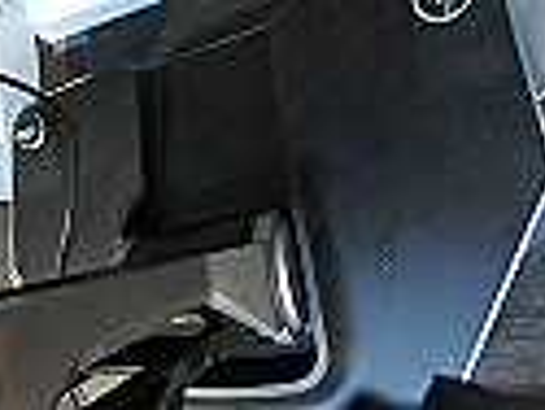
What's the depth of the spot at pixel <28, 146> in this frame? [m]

Roughly 0.527 m from the viewpoint.

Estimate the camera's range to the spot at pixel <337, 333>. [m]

Close to 0.379 m.

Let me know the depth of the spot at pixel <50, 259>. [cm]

That's 49.7 cm.

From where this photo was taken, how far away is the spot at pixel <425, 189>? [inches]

About 15.0 in.

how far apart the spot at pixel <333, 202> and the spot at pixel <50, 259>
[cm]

Straight line: 38.7 cm.

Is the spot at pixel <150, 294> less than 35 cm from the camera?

Yes.

